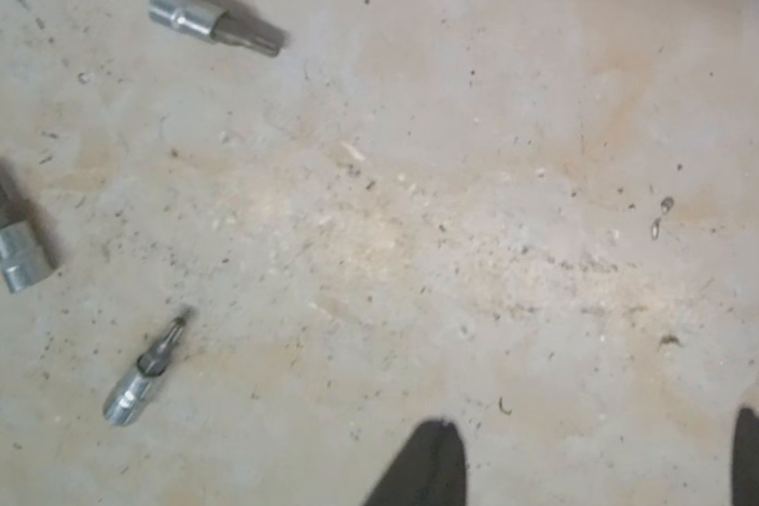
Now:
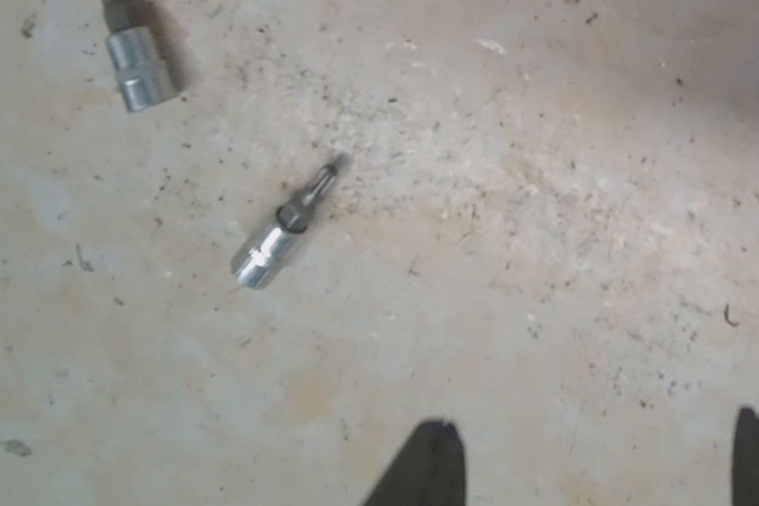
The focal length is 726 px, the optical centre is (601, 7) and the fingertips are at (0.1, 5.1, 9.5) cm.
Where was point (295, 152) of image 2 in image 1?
[153, 309]
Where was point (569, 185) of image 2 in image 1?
[369, 315]
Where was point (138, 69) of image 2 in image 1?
[17, 257]
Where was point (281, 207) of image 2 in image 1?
[140, 356]
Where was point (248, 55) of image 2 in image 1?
[109, 235]
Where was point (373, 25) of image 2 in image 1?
[205, 203]
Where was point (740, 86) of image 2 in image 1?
[486, 227]
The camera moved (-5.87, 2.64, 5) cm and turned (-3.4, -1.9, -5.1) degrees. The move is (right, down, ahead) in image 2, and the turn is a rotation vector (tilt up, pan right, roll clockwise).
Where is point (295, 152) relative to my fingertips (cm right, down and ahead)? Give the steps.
Match in image 1: (153, 309)
Lens distortion: small
Without the rotation = (153, 309) rotated by (3.4, 1.9, 5.1) degrees = (172, 216)
Parallax in x = 172 - 295 = -123 px
Pixels from centre = 172 - 601 = -429 px
Depth = (focal length · move right - pixels from centre · move ahead) / parallax = (726 · (-5.87) - (-429) · 5) / (-123) = (-4261.62 - (-2145)) / (-123) = -2116.62 / (-123) = 17.2 cm
Right of the camera ≈ -7.2 cm
Down from the camera ≈ 3.2 cm
Offset = (right, down, depth) - fingertips = (-7.2, 3.2, 17.2) - (0.1, 5.1, 9.5) = (-7.3, -1.9, 7.7) cm
Between the fingers? no
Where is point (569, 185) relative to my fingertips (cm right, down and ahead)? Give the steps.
Match in image 1: (369, 315)
Lens distortion: small
Without the rotation = (369, 315) rotated by (3.4, 1.9, 5.1) degrees = (376, 243)
Parallax in x = 376 - 569 = -193 px
Pixels from centre = 376 - 601 = -225 px
Depth = (focal length · move right - pixels from centre · move ahead) / parallax = (726 · (-5.87) - (-225) · 5) / (-193) = (-4261.62 - (-1125)) / (-193) = -3136.62 / (-193) = 16.3 cm
Right of the camera ≈ -0.7 cm
Down from the camera ≈ 3.7 cm
Offset = (right, down, depth) - fingertips = (-0.7, 3.7, 16.3) - (0.1, 5.1, 9.5) = (-0.8, -1.4, 6.8) cm
Between the fingers? no
